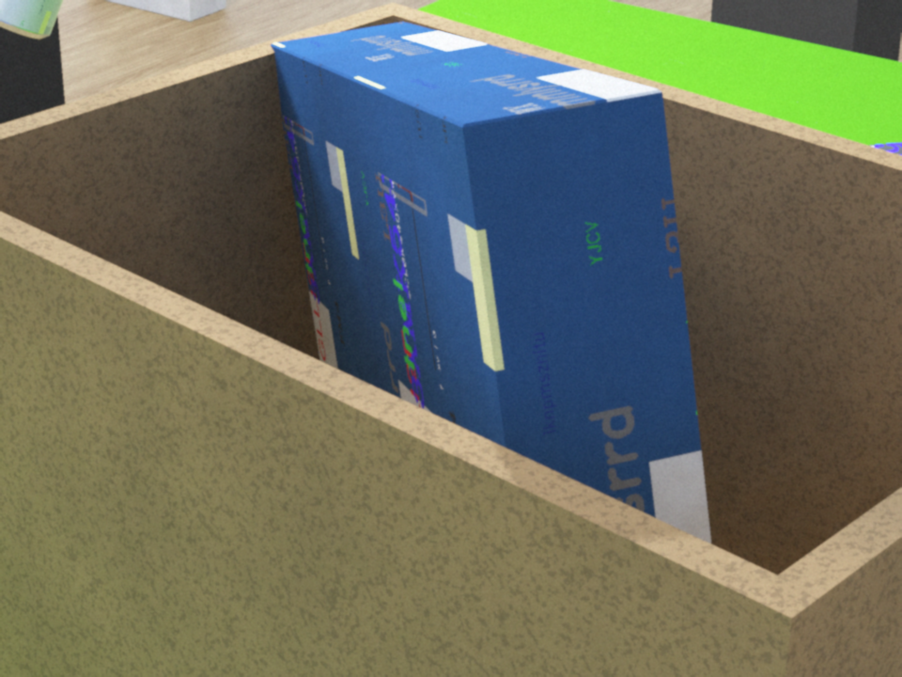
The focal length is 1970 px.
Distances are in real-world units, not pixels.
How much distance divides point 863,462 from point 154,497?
27.4cm

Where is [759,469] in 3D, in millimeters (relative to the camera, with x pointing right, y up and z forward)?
(120, -51, 770)

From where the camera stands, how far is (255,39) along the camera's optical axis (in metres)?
3.974

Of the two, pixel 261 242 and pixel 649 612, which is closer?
pixel 649 612

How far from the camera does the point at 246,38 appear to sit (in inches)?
156.65

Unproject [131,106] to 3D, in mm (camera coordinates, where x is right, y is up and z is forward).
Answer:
(-119, 86, 737)

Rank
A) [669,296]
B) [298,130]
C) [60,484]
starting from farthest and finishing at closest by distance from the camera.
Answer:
[298,130] > [60,484] > [669,296]

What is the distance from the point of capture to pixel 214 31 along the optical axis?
401.4 centimetres

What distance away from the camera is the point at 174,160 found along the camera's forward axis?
76.1 cm

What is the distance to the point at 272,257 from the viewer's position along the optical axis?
819 millimetres

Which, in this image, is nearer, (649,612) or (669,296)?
(649,612)

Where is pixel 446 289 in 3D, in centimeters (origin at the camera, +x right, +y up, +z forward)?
(-0.1, 1.4, 57.1)

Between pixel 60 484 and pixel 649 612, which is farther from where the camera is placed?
pixel 60 484

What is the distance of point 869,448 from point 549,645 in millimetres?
262

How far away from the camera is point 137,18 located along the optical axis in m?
4.085

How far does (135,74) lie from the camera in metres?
3.779

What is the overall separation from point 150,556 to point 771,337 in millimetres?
256

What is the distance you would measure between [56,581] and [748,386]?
27.1 centimetres

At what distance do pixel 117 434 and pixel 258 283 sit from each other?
213 mm

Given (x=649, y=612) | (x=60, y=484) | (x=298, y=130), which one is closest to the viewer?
(x=649, y=612)

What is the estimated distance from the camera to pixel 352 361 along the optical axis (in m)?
0.748

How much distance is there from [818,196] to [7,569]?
31.7 cm

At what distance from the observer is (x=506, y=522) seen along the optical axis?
0.499 metres
